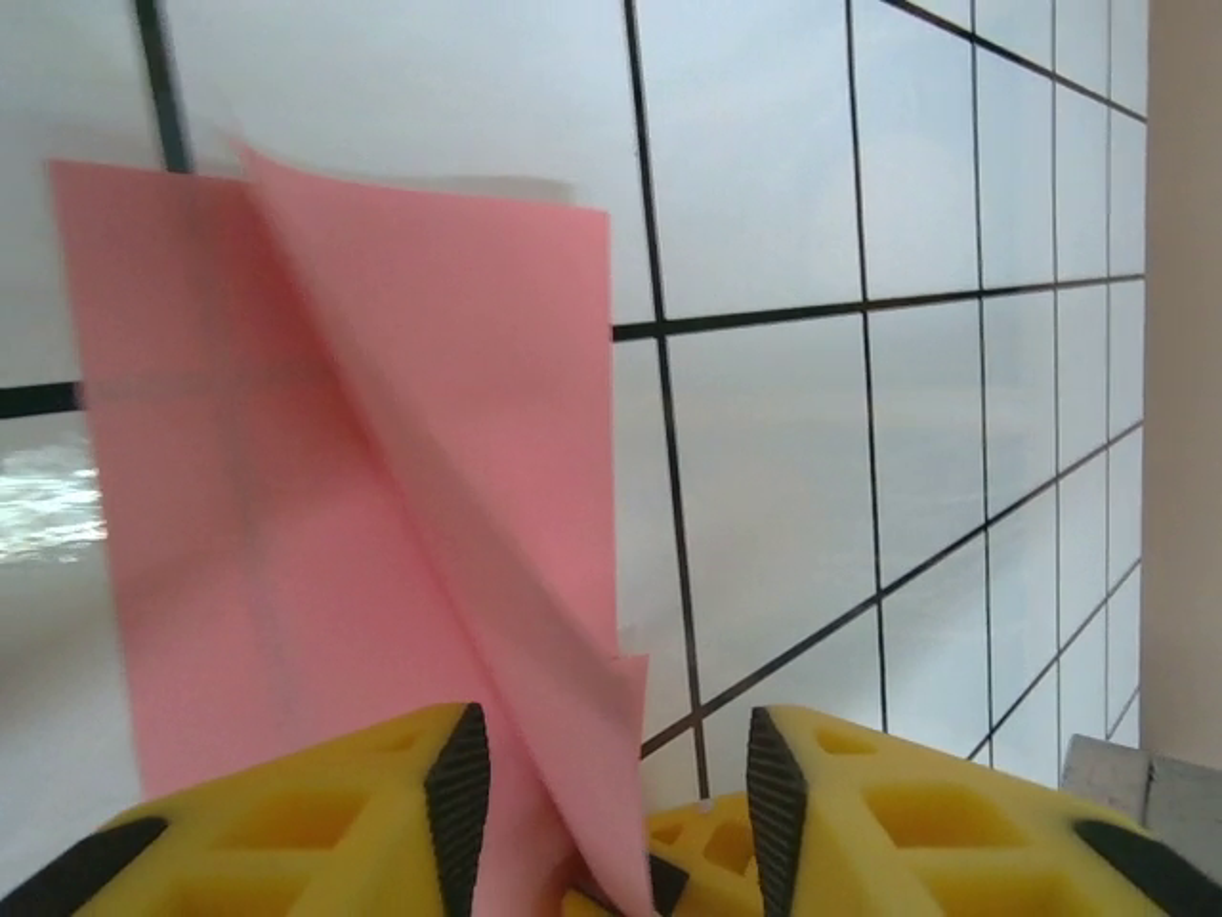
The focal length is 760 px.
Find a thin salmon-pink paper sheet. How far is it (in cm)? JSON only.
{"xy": [350, 381], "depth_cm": 12.8}
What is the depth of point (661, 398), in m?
0.18
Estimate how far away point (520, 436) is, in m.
0.15
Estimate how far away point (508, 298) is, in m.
0.15
